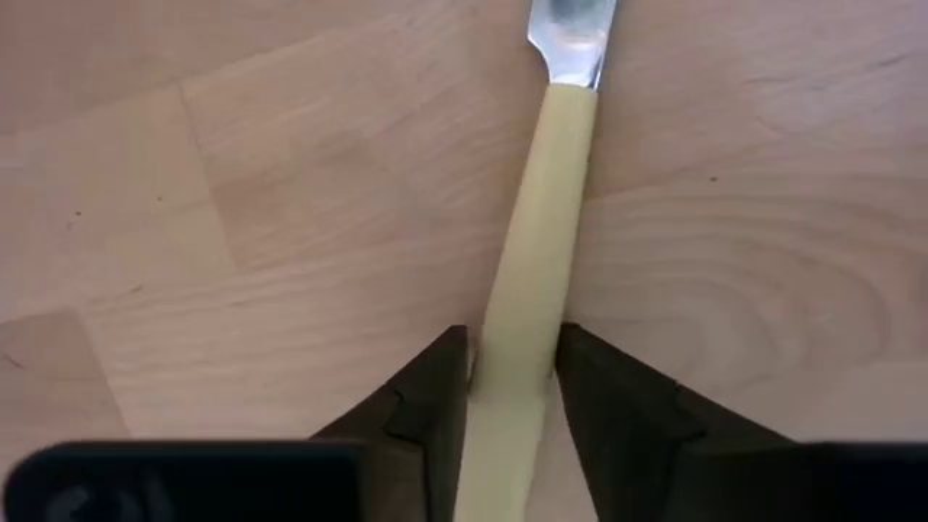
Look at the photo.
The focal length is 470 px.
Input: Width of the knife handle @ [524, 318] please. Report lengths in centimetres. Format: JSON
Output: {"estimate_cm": 1.3}
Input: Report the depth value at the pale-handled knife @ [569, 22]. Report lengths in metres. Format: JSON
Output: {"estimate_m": 0.084}
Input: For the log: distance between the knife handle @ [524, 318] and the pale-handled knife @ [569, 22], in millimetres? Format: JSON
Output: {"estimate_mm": 55}
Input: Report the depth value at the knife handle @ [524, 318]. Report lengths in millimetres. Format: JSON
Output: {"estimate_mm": 90}
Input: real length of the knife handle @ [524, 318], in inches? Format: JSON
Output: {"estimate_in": 2.4}
